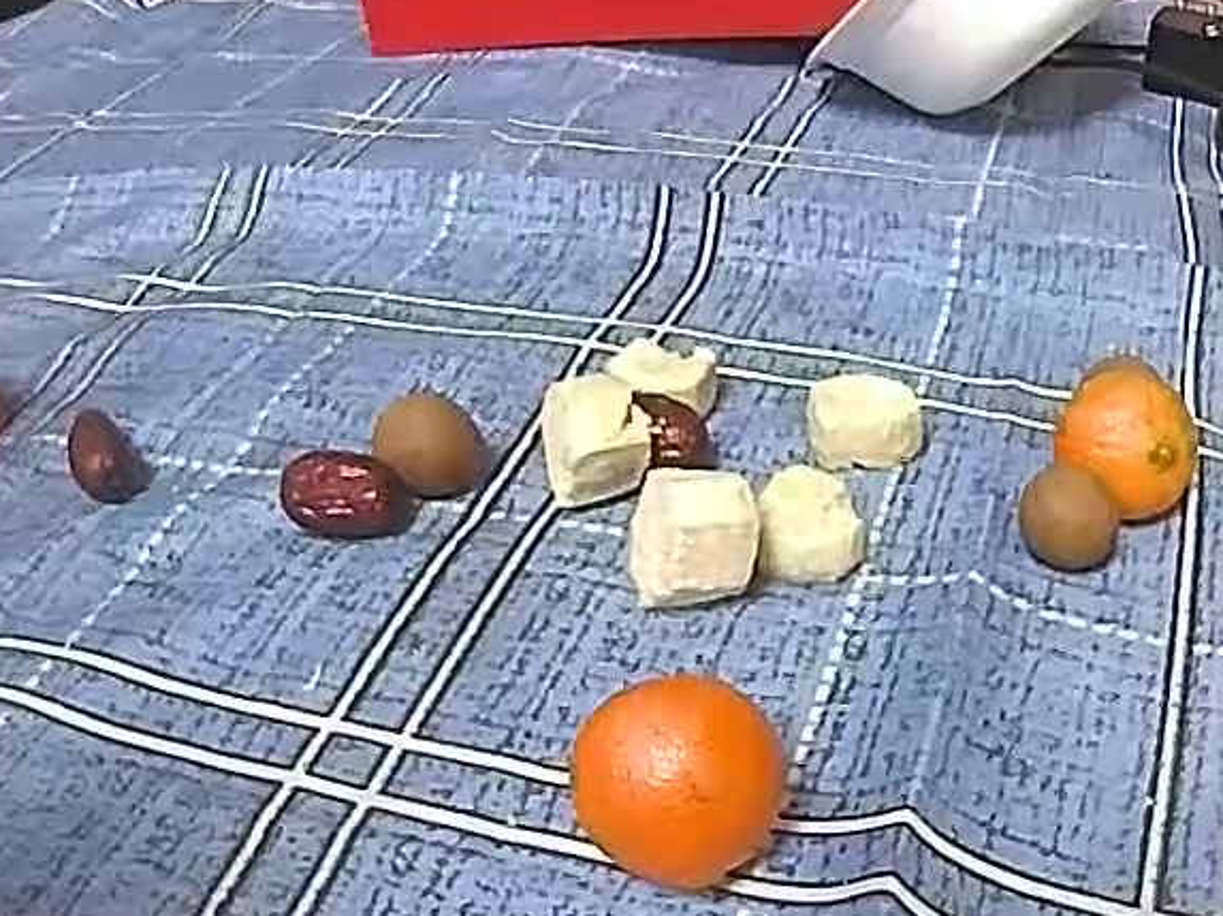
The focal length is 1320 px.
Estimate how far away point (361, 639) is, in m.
0.25
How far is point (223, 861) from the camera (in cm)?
21.2
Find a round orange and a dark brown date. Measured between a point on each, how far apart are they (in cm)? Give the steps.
Round orange: pixel (1123, 425), depth: about 27.1 cm
Dark brown date: pixel (329, 494), depth: about 27.0 cm
Difference in the image plane: about 17.1 cm
Depth difference = 27.1 - 27.0 = 0.1 cm
Straight-line distance = sqrt(difference in the image plane^2 + depth difference^2) = sqrt(17.1^2 + 0.1^2) = 17.1 cm
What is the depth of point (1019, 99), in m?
0.49
